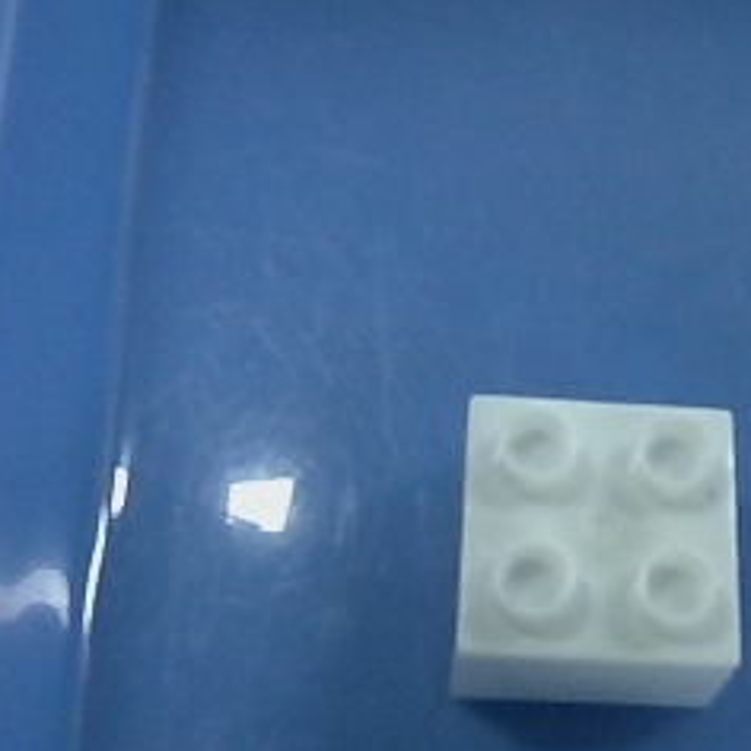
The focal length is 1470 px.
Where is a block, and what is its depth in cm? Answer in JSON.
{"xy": [599, 507], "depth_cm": 16.9}
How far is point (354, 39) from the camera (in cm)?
21.8
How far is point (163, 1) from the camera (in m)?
0.217
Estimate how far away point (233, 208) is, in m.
0.203
